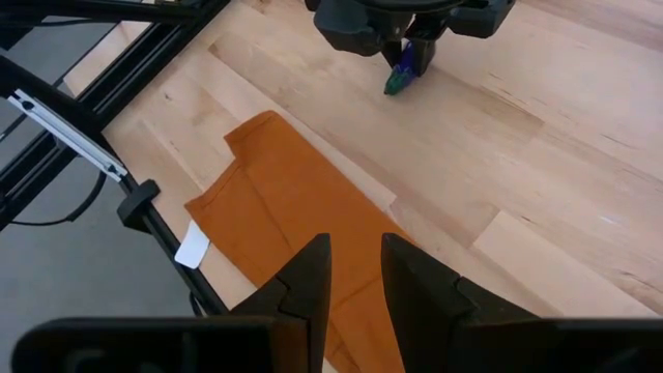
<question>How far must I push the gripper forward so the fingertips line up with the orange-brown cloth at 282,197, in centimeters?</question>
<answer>About 23.6 cm along the axis.</answer>
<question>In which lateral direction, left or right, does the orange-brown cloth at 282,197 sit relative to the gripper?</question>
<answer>My answer: left.</answer>
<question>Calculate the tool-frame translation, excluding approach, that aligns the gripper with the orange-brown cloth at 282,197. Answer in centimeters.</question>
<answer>Go 6.2 cm to the left and 7.9 cm down.</answer>
